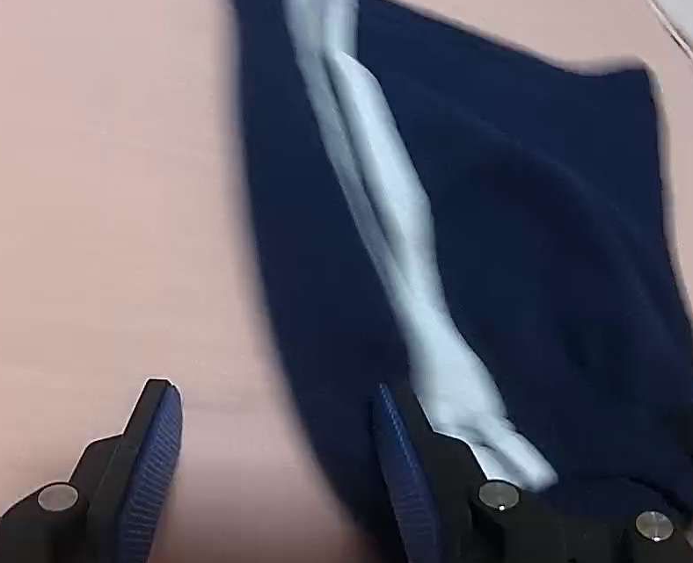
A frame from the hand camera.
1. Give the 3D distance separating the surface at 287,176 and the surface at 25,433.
11.7 cm
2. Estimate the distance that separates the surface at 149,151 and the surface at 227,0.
9.7 cm
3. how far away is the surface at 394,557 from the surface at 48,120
17.8 cm
